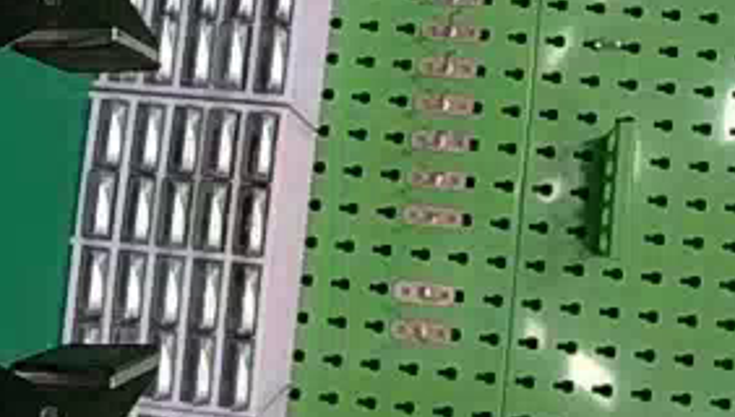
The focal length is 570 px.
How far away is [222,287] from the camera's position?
0.60m

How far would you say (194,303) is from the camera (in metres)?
0.61

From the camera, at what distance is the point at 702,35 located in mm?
712

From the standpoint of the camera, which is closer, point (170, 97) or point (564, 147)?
point (170, 97)

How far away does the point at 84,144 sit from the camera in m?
0.63

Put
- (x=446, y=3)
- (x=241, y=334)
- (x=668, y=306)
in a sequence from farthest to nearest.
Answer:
1. (x=446, y=3)
2. (x=668, y=306)
3. (x=241, y=334)

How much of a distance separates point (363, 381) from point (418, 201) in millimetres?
246

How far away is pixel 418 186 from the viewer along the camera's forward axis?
2.442 ft

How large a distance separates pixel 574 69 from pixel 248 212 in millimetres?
459

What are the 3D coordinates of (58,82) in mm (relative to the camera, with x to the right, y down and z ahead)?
(-312, -128, 588)

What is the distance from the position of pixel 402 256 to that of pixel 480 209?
0.392ft

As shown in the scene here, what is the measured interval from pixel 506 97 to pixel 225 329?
453mm

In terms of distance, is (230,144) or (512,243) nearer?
(230,144)

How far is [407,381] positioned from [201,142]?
39.2cm

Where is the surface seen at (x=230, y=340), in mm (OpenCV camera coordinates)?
(-143, 139, 604)

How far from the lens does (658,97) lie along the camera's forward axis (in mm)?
714

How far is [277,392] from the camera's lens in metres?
0.69

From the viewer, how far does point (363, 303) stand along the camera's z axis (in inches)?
29.28

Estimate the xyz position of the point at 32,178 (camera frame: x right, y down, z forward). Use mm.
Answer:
(-323, -29, 562)

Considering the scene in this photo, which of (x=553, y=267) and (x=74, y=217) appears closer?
(x=74, y=217)

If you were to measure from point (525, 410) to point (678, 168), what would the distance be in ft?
1.22

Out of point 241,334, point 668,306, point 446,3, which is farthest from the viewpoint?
point 446,3

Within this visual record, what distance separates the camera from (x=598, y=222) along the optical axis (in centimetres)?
70.6
